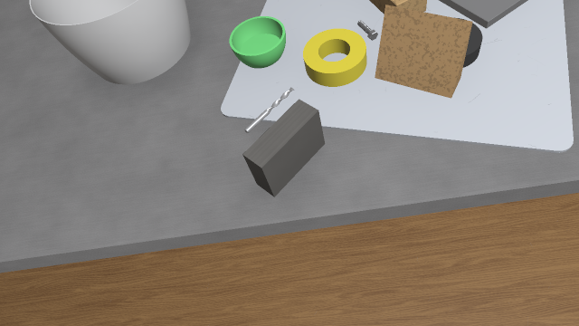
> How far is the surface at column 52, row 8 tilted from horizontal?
85 deg.
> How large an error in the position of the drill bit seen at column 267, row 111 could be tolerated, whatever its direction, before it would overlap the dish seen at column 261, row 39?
4 centimeters.
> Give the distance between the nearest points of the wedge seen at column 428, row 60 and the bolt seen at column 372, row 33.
3 centimeters.
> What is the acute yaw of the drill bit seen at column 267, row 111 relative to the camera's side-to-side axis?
46 deg.
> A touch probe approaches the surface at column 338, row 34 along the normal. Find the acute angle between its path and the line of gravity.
2 deg.
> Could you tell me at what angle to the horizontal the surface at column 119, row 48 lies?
83 deg.
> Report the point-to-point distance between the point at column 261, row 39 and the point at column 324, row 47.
8 centimeters.
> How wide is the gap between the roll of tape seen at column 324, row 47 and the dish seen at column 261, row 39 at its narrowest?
2 centimeters.
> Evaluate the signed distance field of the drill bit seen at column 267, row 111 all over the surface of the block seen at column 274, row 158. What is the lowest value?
4 centimeters.
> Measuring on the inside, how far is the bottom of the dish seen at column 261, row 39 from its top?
2 centimeters.
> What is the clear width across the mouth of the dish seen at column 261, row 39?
6 centimeters.
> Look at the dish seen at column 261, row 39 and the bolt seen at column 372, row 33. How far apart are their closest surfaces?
8 centimeters.
